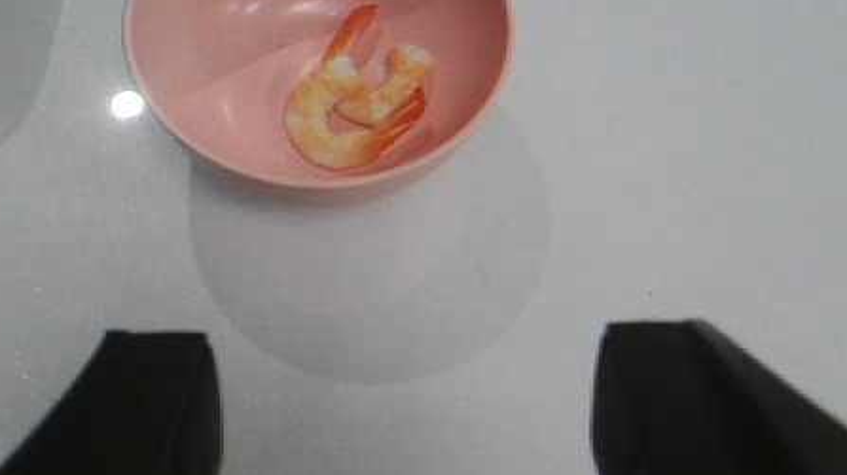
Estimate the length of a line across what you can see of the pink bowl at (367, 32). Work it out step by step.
Physical size ≈ 13.2 cm
Opposite edges: (124, 32), (512, 32)
Size in the image = 512 - 124 = 388 px
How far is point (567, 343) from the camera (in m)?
0.329
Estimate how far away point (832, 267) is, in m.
0.349
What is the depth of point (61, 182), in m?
0.350
